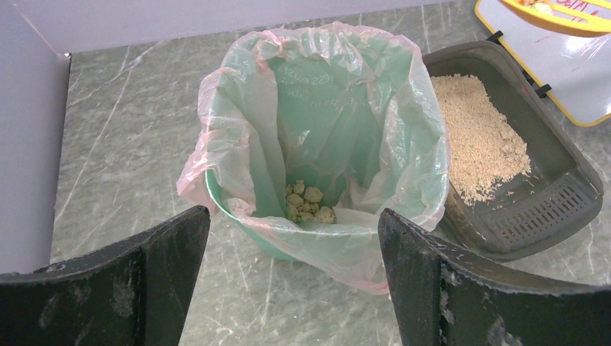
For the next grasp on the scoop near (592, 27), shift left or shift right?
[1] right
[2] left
1
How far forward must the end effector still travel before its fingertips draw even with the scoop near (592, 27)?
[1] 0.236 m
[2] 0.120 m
2
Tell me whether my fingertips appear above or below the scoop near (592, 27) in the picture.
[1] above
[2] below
2
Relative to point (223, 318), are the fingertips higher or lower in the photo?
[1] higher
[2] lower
1
